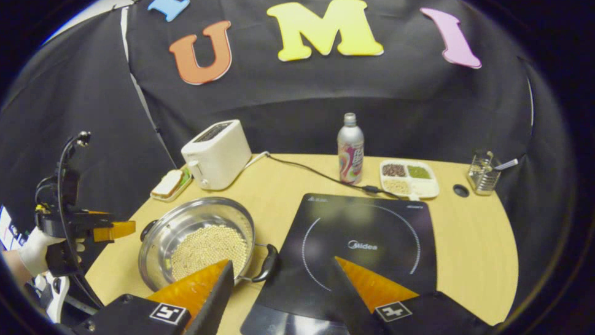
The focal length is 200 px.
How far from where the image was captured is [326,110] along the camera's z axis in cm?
67.6

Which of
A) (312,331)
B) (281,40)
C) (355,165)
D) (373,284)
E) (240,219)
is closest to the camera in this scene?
(373,284)

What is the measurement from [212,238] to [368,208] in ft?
1.091

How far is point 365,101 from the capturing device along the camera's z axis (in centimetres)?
62.1

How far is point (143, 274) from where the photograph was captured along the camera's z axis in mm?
226

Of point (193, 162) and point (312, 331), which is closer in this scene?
point (312, 331)

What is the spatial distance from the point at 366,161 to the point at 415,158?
0.251 m

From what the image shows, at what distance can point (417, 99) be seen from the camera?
21.85 inches

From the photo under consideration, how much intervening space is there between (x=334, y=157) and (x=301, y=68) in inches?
14.64

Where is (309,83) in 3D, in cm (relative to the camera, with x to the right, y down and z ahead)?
(4.7, -33.3, 63.2)

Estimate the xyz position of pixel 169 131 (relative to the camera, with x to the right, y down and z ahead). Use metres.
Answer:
(-0.678, -0.239, 0.888)

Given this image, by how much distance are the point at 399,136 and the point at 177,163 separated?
113.9 cm

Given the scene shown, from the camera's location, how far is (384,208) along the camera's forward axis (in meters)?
0.370

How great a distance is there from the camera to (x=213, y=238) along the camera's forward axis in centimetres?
36.1

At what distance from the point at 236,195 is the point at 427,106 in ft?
2.391

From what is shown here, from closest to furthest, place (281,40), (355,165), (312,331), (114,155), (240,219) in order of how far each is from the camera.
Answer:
1. (312,331)
2. (240,219)
3. (355,165)
4. (281,40)
5. (114,155)

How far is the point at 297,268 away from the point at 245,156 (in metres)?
0.495

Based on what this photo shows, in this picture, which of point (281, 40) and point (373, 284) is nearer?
point (373, 284)

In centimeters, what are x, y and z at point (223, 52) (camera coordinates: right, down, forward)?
(-26.9, -52.4, 61.1)

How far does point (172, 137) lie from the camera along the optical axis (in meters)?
0.906

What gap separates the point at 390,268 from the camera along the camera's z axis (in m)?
0.250

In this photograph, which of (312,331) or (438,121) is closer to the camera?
(312,331)

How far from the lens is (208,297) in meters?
0.077
